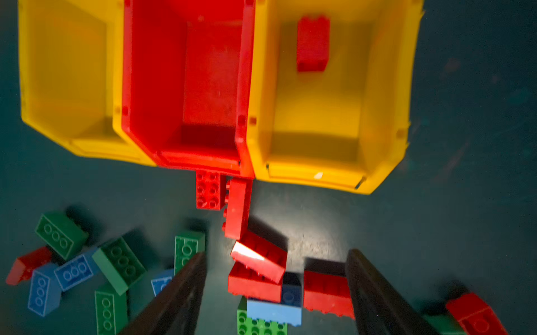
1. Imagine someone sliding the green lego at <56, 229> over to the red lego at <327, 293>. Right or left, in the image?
right
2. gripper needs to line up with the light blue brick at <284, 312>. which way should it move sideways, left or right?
right
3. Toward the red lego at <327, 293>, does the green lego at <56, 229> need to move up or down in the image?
down
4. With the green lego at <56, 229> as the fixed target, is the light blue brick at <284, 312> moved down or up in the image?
up
